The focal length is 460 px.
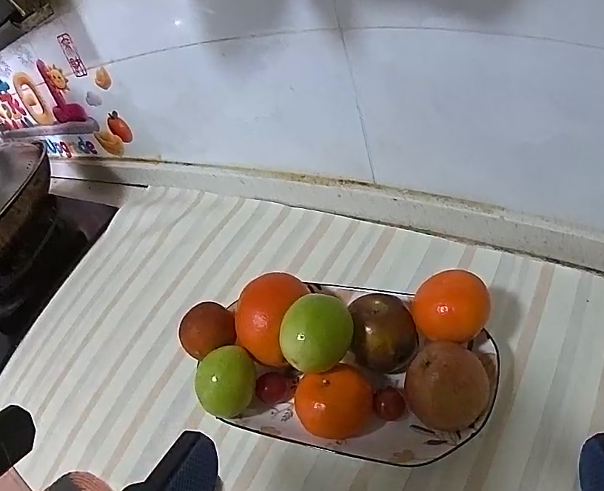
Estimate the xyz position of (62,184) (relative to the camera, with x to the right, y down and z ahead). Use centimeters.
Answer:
(-55.3, -15.2, 94.2)

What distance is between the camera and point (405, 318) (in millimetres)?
365

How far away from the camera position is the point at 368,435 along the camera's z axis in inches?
13.83

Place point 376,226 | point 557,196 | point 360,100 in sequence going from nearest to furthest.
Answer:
point 557,196 → point 360,100 → point 376,226

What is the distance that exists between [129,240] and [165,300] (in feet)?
0.556

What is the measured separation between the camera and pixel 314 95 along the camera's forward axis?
0.462 m

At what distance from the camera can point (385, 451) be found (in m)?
0.331

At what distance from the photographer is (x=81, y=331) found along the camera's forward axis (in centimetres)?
57.1

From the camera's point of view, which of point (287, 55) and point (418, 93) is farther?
point (287, 55)

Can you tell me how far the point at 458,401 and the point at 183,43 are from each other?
1.572ft

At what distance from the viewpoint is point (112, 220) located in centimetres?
72.9

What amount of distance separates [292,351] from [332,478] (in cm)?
11.5

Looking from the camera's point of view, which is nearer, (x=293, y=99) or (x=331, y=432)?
(x=331, y=432)

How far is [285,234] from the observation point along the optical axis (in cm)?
56.8

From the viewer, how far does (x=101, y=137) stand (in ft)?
2.519

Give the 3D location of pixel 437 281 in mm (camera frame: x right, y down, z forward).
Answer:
(109, 29, 358)

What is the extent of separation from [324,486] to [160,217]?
48.4cm

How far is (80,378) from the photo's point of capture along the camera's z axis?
51.3 cm

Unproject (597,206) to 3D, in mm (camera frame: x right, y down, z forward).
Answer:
(272, -45, 363)

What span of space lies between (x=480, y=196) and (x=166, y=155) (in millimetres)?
482

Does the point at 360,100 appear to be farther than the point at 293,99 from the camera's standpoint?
No

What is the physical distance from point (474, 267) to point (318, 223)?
20.1cm

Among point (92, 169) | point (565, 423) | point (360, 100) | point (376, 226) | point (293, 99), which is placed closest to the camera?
point (565, 423)
